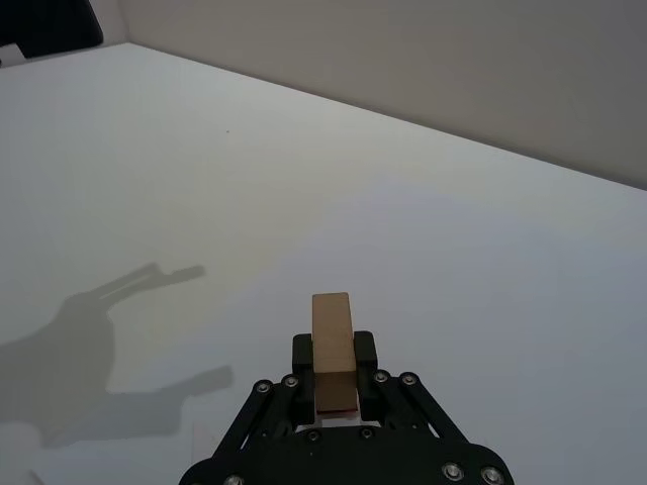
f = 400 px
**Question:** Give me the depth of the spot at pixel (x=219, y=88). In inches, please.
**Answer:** 20.7 in.

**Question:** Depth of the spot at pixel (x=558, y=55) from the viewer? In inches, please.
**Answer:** 12.7 in.

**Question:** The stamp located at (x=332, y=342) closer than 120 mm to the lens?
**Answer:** No.

